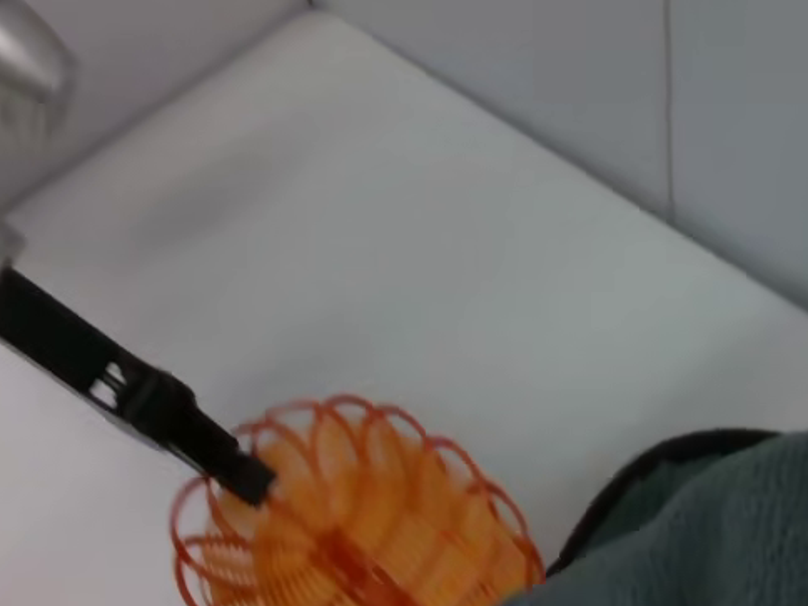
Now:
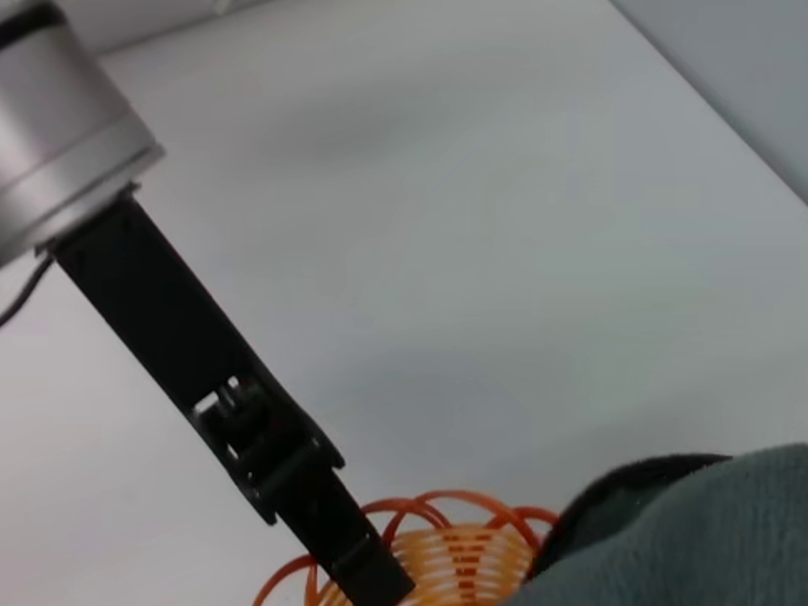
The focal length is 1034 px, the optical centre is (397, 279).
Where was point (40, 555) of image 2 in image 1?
[47, 583]
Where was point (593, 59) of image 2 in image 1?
[383, 97]
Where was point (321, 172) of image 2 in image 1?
[194, 244]
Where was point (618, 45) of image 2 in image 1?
[400, 81]
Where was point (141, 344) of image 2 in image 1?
[44, 359]
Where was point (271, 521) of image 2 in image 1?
[163, 450]
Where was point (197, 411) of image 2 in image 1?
[93, 396]
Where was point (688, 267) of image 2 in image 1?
[483, 230]
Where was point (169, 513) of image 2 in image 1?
[136, 523]
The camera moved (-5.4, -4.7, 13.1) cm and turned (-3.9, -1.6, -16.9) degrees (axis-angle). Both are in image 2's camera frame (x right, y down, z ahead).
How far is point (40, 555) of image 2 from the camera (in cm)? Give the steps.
Match in image 1: (47, 583)
Lens distortion: small
Without the rotation = (47, 583) rotated by (3.9, 1.6, 16.9) degrees = (22, 399)
Shift in y = 399 - 555 = -156 px
Pixels from centre = 399 - 279 = 120 px
Depth = (focal length × move down - pixels from centre × move ahead) / shift = (1034 × (-4.7) - 120 × 13.1) / (-156) = (-4859.8 - 1572) / (-156) = -6431.8 / (-156) = 41.2 cm
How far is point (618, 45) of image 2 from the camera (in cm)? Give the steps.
Match in image 1: (400, 81)
Lens distortion: small
Without the rotation = (400, 81) rotated by (3.9, 1.6, 16.9) degrees = (498, 22)
Shift in x = 498 - 618 = -120 px
Pixels from centre = 498 - 397 = 101 px
Depth = (focal length × move right - pixels from centre × move ahead) / shift = (1034 × (-5.4) - 101 × 13.1) / (-120) = (-5583.6 - 1323.1) / (-120) = -6906.7 / (-120) = 57.6 cm
